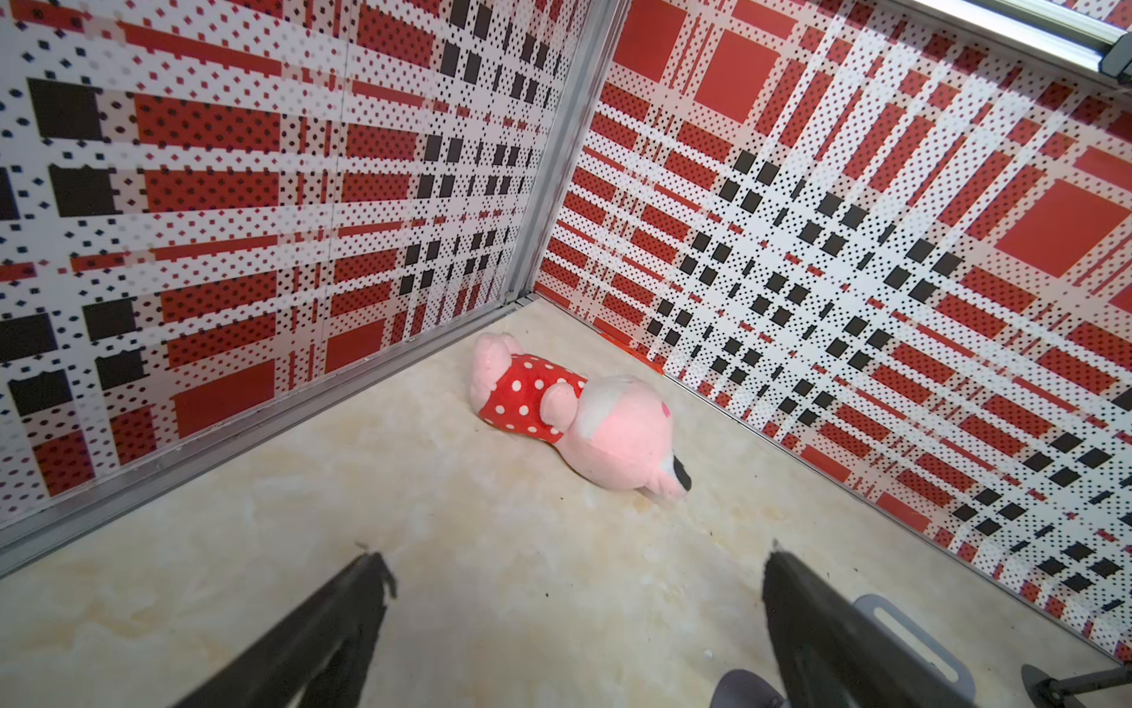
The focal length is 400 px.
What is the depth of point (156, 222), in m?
0.218
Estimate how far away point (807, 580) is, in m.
0.081
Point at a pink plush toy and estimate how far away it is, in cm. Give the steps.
Pixel: (603, 419)
Edge pixels: (471, 382), (672, 450)
Apparent size = sqrt((672 - 471)^2 + (450 - 382)^2) = 212 px
Actual size ≈ 17.1 cm
Distance from the camera = focal length * actual size / apparent size = 400 * 17.1 / 212 = 32.3 cm
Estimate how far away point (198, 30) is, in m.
0.194
